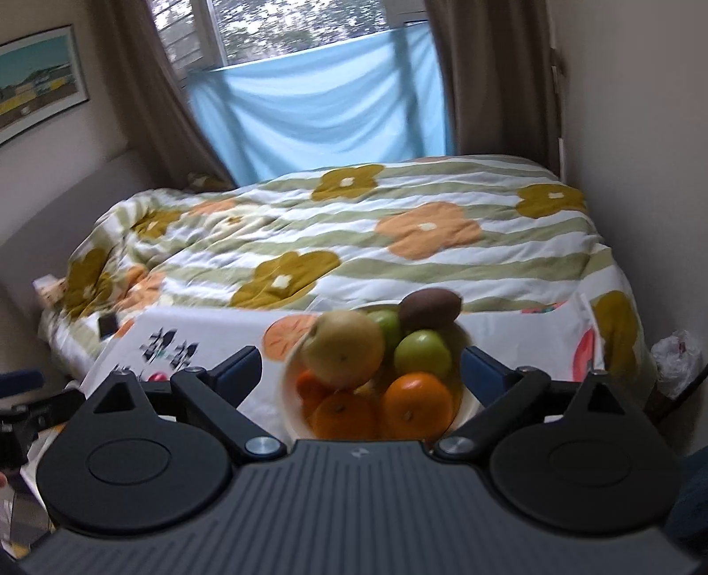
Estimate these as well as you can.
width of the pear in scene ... 7 centimeters
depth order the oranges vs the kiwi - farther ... the kiwi
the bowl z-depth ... 33 centimeters
